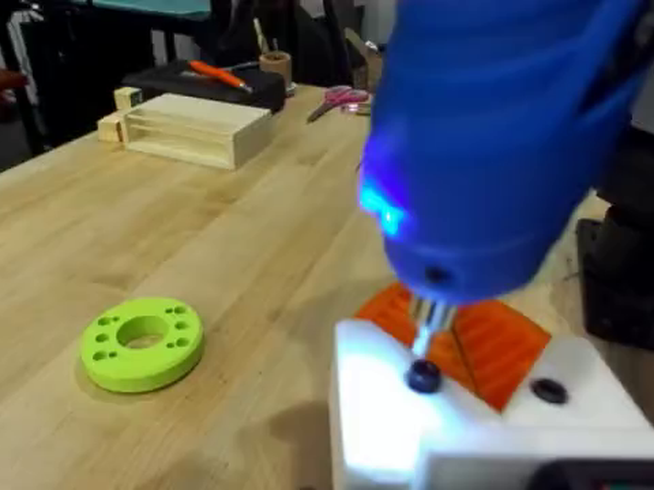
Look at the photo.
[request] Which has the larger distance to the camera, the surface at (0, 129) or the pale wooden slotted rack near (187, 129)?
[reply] surface at (0, 129)
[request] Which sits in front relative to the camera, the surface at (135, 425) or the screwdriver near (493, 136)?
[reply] screwdriver near (493, 136)
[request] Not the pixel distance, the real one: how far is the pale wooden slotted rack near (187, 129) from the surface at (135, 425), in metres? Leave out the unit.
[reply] 0.456
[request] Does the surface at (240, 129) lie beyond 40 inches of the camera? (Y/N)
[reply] N
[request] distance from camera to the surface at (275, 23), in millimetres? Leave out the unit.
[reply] 1451
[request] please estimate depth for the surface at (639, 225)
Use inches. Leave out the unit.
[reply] 17.1
